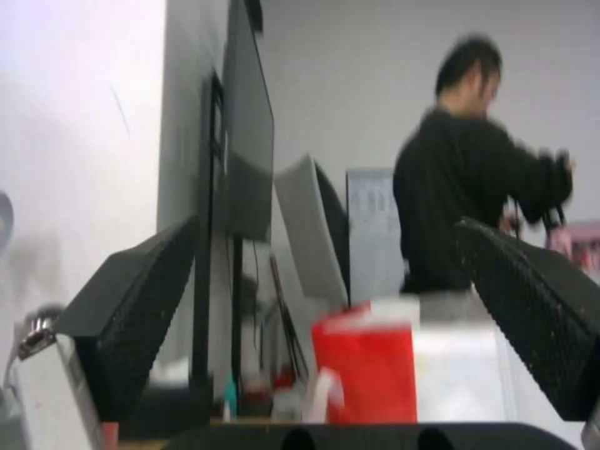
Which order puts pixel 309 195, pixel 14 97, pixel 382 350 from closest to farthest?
pixel 382 350, pixel 14 97, pixel 309 195

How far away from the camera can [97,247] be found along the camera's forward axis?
86.2 cm

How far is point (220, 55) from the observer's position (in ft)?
4.867

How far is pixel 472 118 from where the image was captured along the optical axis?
3.358ft

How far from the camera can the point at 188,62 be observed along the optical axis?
1110mm

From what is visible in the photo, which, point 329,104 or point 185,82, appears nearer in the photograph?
point 185,82

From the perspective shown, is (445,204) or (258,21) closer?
(445,204)

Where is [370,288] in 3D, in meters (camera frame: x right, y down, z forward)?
(0.629, 0.441, 2.733)

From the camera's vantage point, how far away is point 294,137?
2.922 m

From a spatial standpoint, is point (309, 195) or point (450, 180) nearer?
point (450, 180)

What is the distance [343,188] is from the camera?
287.5 centimetres

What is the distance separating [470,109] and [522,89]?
2343mm

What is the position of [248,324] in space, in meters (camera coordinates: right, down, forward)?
(-0.330, 0.474, 1.899)

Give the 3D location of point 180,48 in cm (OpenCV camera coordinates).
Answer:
(-41.7, -45.2, 104.1)

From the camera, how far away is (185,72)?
1091 mm

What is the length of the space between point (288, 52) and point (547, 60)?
2.469 metres

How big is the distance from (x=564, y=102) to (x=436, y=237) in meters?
2.827

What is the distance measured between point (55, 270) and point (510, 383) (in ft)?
3.508

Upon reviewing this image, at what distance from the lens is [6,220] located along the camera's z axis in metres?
0.735

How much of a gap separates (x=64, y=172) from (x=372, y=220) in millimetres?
2266

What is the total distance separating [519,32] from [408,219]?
282.3 cm

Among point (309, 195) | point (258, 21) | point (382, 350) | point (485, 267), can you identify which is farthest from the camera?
point (309, 195)

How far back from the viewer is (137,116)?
907mm
